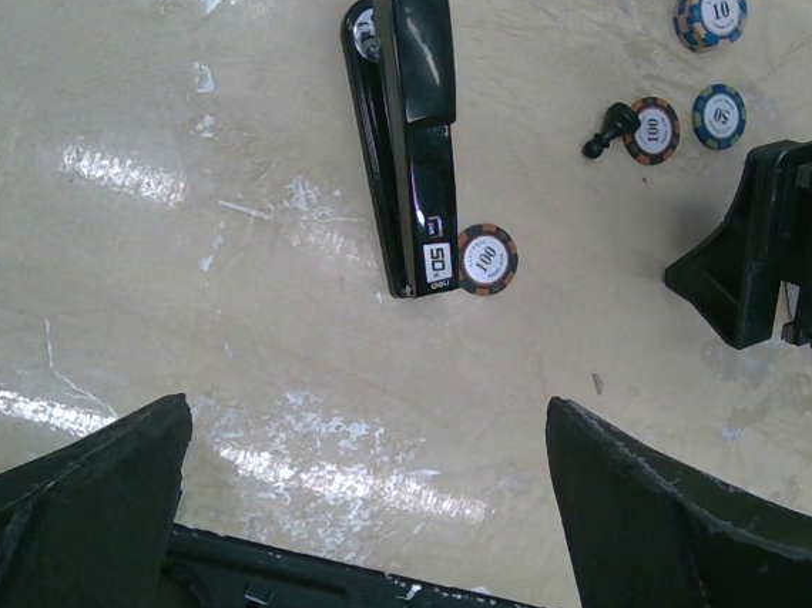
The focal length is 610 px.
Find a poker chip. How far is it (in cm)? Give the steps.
Position in the image: (486, 242)
Opposite edges: (486, 224), (489, 293)
Span in pixels = sqrt((489 - 486)^2 + (293 - 224)^2) = 69 px
Real span ≈ 3.9 cm
Distance = focal length * real span / span in pixels = 610 * 3.9 / 69 = 34.5 cm
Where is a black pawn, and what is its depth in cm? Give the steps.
Position in the image: (620, 124)
Opposite edges: (584, 145), (634, 111)
Span in pixels = sqrt((634 - 584)^2 + (145 - 111)^2) = 60 px
Real span ≈ 3.4 cm
Distance = focal length * real span / span in pixels = 610 * 3.4 / 60 = 34.6 cm
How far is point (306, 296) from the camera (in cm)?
31.5
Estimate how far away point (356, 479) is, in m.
0.332
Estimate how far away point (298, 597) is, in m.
0.321
